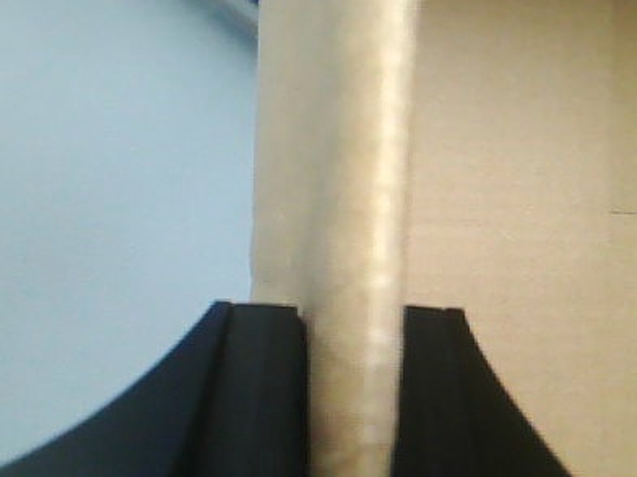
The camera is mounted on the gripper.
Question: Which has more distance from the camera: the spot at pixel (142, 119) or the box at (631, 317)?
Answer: The spot at pixel (142, 119)

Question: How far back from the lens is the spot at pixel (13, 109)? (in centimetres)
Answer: 125.1 centimetres

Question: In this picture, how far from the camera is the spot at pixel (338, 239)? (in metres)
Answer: 0.103 metres

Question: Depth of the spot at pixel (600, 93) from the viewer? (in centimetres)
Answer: 33.0 centimetres

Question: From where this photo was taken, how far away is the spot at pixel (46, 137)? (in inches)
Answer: 49.5 inches

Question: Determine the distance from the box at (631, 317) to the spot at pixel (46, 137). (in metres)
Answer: 1.100 metres

